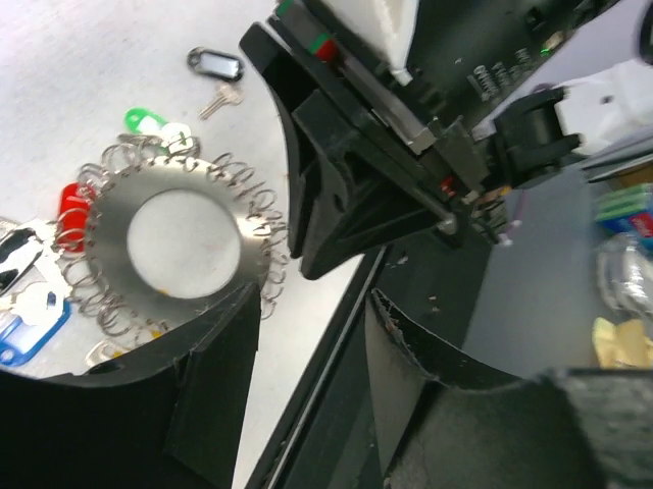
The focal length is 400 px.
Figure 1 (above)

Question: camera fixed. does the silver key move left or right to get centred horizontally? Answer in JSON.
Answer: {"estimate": "right"}

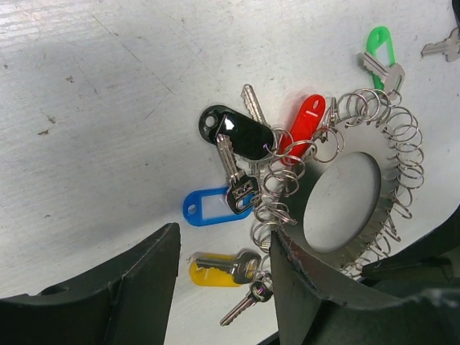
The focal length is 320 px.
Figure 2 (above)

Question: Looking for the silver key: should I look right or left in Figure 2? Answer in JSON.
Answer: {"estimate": "right"}

